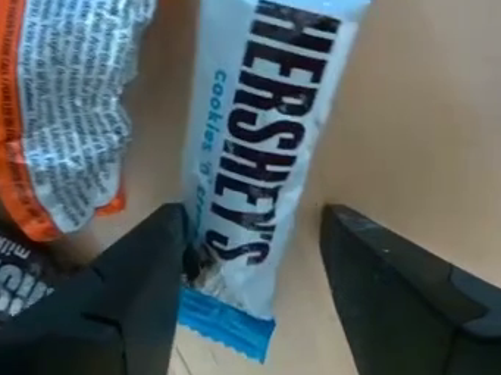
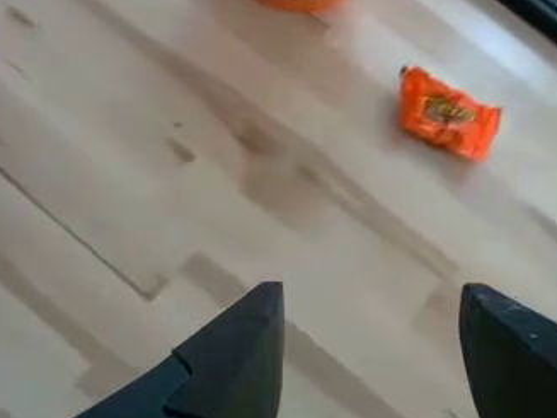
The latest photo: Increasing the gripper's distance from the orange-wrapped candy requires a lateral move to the left.
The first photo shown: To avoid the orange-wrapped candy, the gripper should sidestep right.
